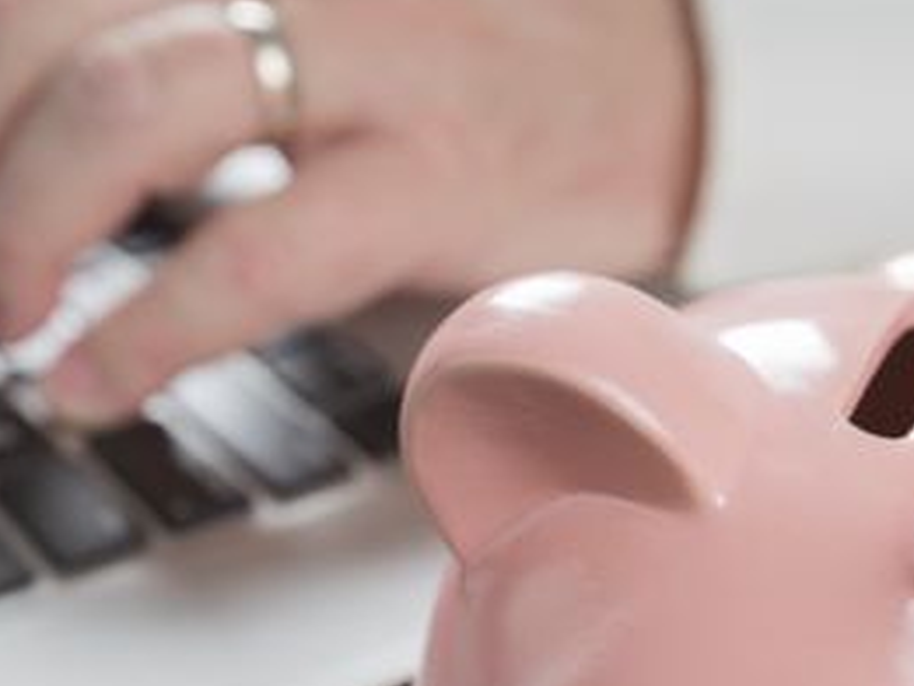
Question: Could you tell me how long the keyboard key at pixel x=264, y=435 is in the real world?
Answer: 29 mm

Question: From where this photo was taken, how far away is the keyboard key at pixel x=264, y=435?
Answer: 398 mm

